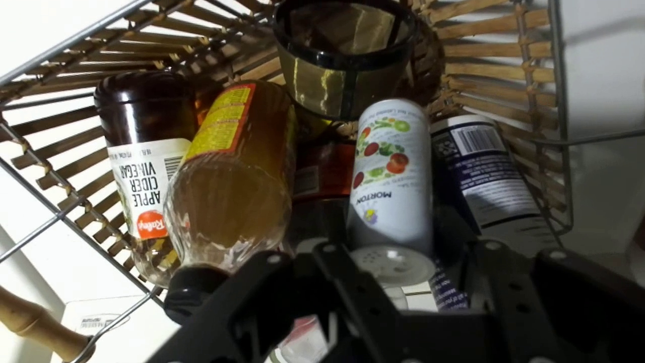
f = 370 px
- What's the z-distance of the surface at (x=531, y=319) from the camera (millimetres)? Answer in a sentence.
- The surface at (x=531, y=319) sits 83 millimetres from the camera.
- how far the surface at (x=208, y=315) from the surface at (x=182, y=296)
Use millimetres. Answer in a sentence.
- The estimated distance from the surface at (x=182, y=296) to the surface at (x=208, y=315) is 70 millimetres.
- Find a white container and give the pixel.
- (x=390, y=181)
